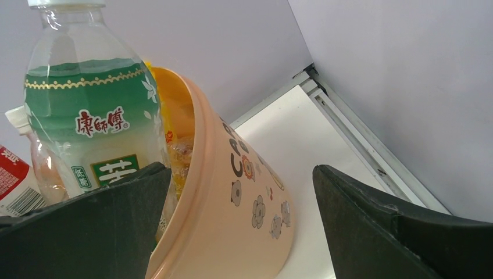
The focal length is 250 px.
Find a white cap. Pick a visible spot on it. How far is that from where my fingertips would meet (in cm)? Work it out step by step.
Where the fingertips would meet: pixel (240, 169), depth ≈ 14.9 cm
White cap: pixel (17, 117), depth ≈ 18.4 cm
Forward = object depth - fingertip depth = 18.4 - 14.9 = 3.5 cm
Right of the fingertips ≈ -16.6 cm
Down from the fingertips ≈ -3.4 cm
Distance = √(forward² + right² + down²) = √(3.5² + (-16.6)² + (-3.4)²) = 17.3 cm
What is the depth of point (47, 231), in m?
0.06
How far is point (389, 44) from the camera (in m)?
0.23
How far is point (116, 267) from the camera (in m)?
0.09
